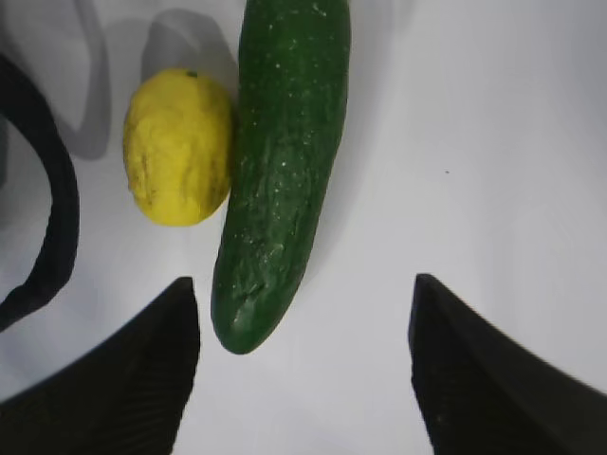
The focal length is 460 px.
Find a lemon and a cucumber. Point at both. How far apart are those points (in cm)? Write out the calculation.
Lemon: pixel (177, 123), depth ≈ 18.3 cm
Cucumber: pixel (294, 51), depth ≈ 16.3 cm
Gap in the image plane ≈ 5.1 cm
Depth gap = 18.3 − 16.3 = 2.0 cm
Distance = √(gap in the image plane² + depth gap²) = √(5.1² + 2.0²) = 5.5 cm
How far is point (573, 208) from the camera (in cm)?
19.7
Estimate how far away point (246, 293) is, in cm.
19.6
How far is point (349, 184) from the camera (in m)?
0.216
